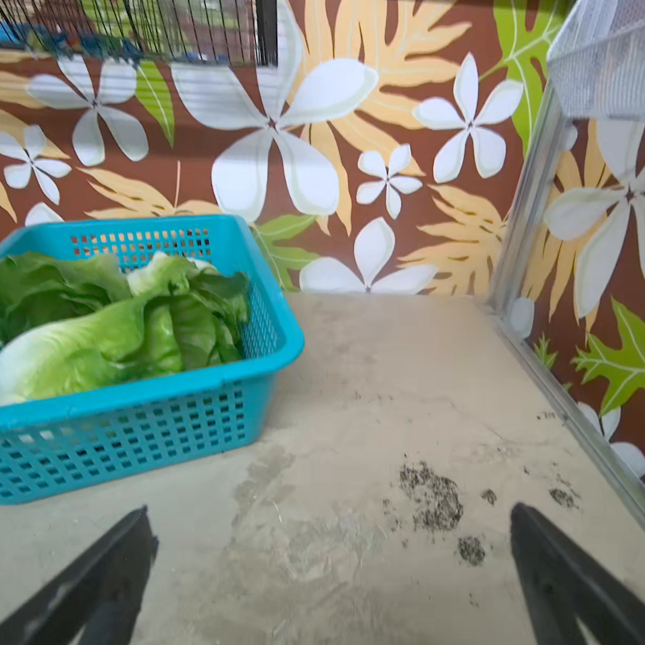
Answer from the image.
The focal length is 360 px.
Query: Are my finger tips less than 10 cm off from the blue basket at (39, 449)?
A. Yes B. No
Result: B.
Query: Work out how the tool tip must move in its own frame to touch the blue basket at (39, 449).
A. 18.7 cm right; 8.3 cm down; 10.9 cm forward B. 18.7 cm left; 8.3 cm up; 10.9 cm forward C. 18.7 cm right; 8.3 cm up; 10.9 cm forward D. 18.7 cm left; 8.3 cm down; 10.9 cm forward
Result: D.
